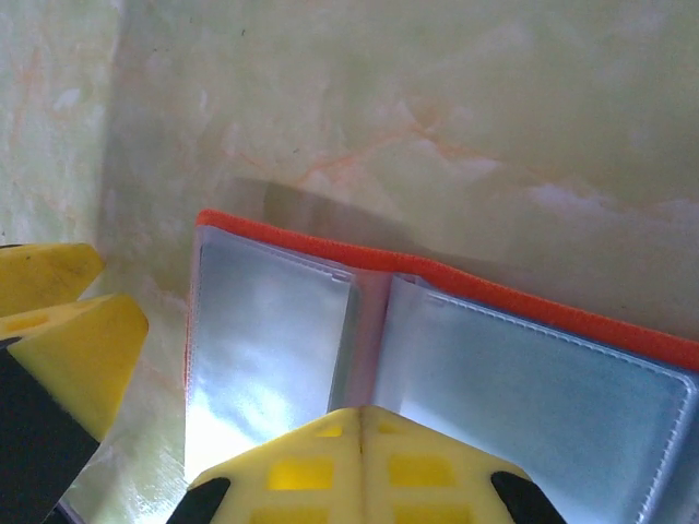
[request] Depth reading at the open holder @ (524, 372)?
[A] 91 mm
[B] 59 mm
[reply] [A]
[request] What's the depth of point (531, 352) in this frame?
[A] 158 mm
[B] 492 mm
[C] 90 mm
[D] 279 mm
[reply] [C]
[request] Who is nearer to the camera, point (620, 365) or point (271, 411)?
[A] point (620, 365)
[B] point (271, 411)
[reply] [A]
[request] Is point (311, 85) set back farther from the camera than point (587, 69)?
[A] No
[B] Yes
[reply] [B]
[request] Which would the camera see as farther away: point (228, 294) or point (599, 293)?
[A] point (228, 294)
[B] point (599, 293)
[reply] [A]
